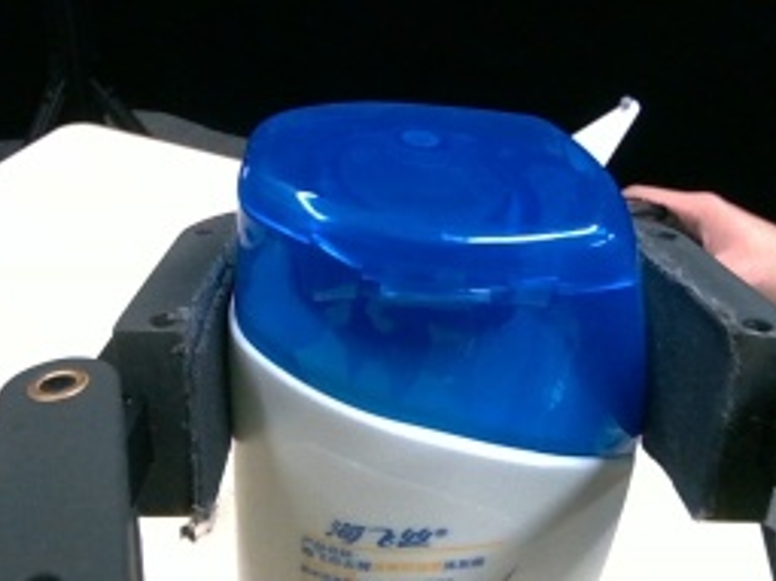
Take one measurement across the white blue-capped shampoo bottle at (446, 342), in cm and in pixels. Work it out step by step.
True size ≈ 5.0 cm
Edges: (232, 342), (643, 342)
Size in pixels = 643 - 232 = 411 px
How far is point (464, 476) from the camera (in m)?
0.073
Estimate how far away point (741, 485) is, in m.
0.075
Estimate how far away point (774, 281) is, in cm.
39.2
